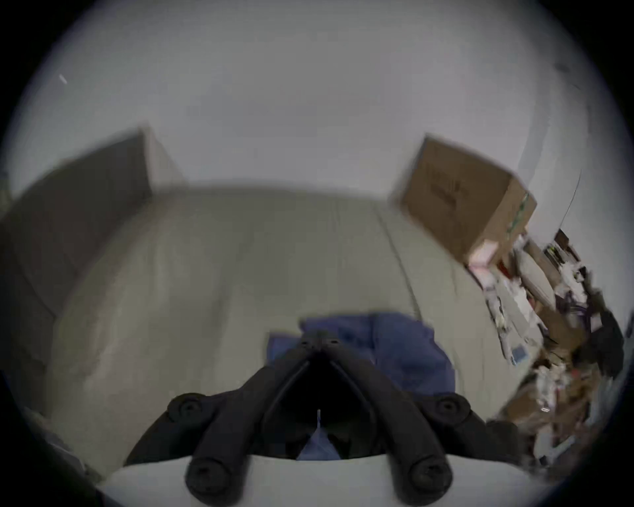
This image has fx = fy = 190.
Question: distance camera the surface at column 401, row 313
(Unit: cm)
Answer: about 43.7 centimetres

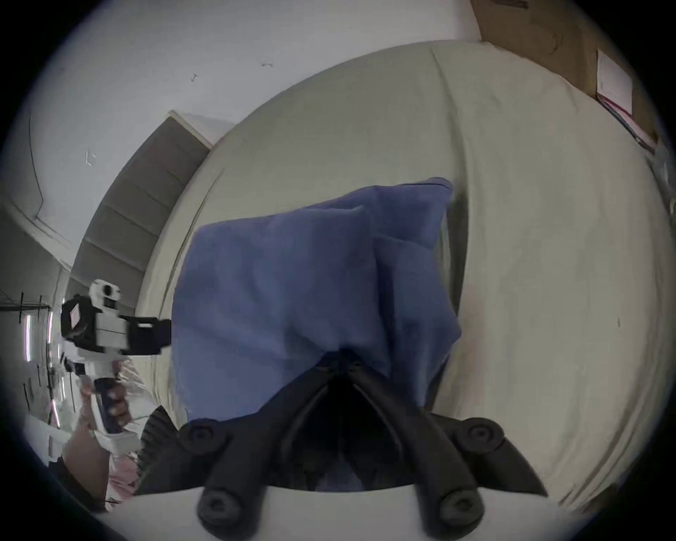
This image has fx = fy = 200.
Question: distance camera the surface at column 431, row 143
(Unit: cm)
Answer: about 14.4 centimetres

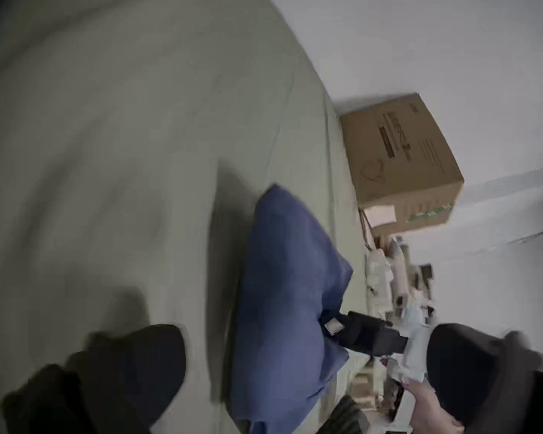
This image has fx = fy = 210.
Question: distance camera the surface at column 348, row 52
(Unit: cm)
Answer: about 75.7 centimetres

